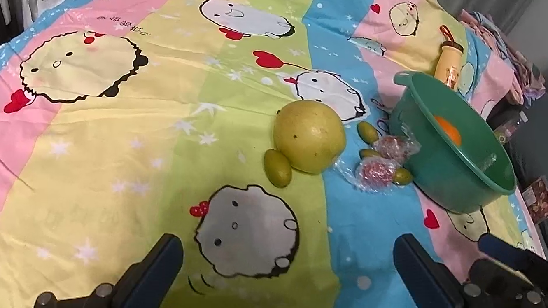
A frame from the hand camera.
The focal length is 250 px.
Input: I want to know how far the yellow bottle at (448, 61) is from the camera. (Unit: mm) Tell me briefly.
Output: The depth of the yellow bottle at (448, 61) is 508 millimeters.
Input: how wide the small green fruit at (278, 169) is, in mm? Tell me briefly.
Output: The small green fruit at (278, 169) measures 20 millimeters across.
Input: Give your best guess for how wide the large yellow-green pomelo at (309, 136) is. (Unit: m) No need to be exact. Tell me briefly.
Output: The large yellow-green pomelo at (309, 136) is roughly 0.06 meters across.
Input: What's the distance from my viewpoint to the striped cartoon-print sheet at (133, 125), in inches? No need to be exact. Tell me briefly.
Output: Looking through the camera, the striped cartoon-print sheet at (133, 125) is about 7 inches away.
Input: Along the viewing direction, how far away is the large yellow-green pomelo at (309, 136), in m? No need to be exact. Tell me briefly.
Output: Along the camera's viewing axis, the large yellow-green pomelo at (309, 136) is 0.18 meters out.
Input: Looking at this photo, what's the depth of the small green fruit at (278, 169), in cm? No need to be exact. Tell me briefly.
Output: The small green fruit at (278, 169) lies at roughly 19 centimeters from the camera.
